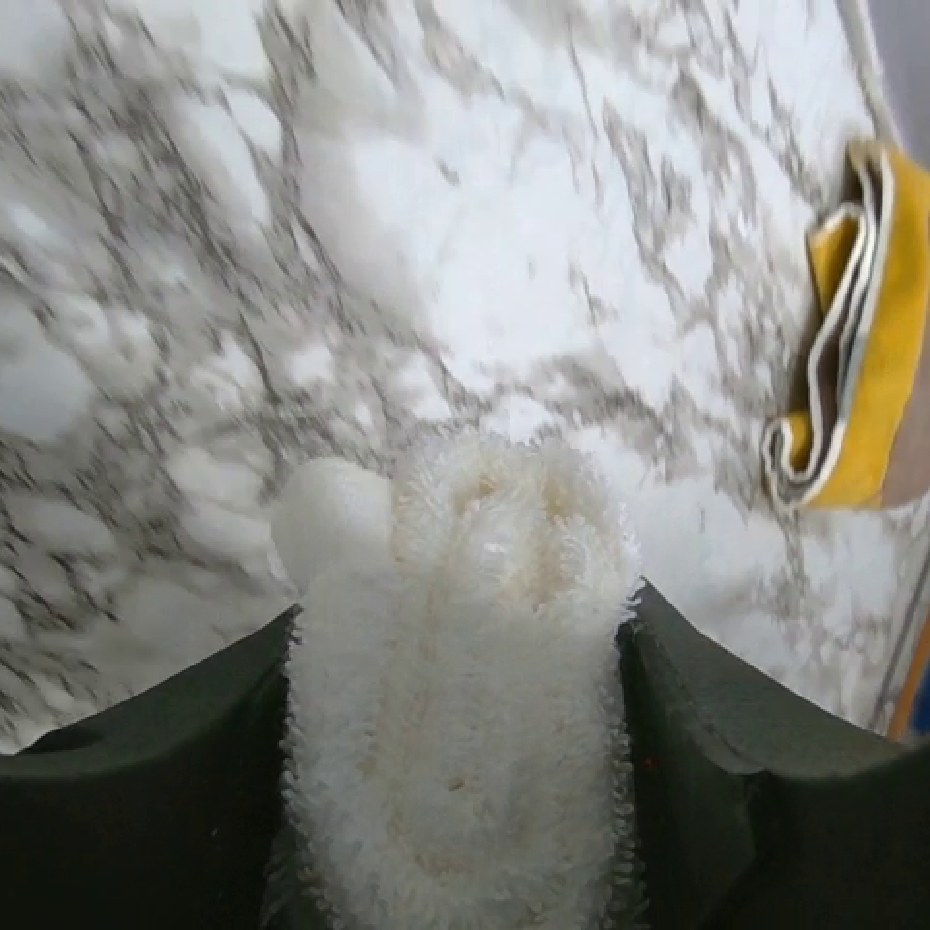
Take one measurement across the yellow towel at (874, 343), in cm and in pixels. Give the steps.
True size ~ 18.5 cm
Opposite edges: (839, 506), (914, 163)
Apparent size = sqrt((914 - 839)**2 + (506 - 163)**2) = 351 px
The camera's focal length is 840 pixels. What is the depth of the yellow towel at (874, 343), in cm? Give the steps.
Distance = focal length * true size / apparent size = 840 * 18.5 / 351 = 44.3 cm
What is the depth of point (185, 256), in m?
0.194
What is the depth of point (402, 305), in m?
0.244
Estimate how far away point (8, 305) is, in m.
0.169
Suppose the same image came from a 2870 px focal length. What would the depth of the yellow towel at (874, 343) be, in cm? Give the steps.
Distance = focal length * true size / apparent size = 2870 * 18.5 / 351 = 151.3 cm
